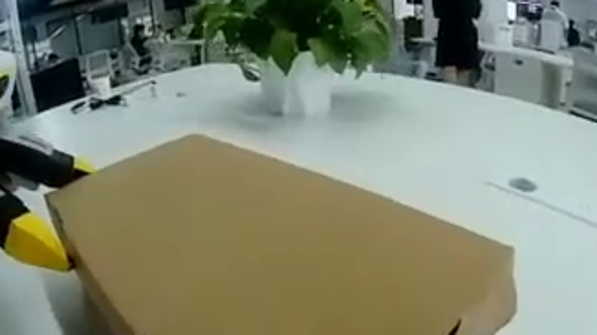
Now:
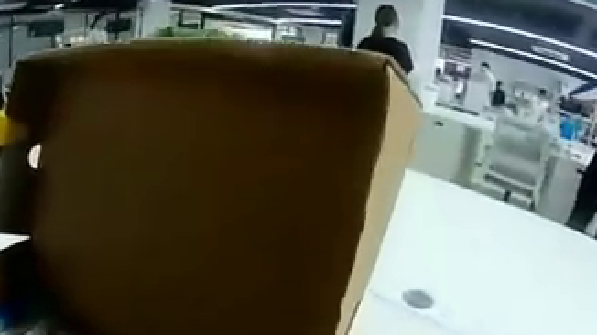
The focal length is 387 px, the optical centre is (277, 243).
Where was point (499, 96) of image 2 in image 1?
[573, 35]
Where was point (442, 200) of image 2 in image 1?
[526, 114]
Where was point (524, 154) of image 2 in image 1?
out of view
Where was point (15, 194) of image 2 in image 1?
moved
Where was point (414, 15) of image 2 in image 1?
out of view
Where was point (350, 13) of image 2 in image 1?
out of view
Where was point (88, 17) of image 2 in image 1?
out of view
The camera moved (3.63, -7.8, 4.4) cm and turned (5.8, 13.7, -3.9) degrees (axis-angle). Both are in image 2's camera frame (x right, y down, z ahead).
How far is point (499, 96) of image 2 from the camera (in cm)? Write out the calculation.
Match in image 1: (573, 35)
Lens distortion: too large to triangulate
Depth ≈ 506.1 cm
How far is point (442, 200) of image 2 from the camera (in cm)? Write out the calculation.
Match in image 1: (526, 114)
Lens distortion: too large to triangulate
Depth ≈ 78.5 cm
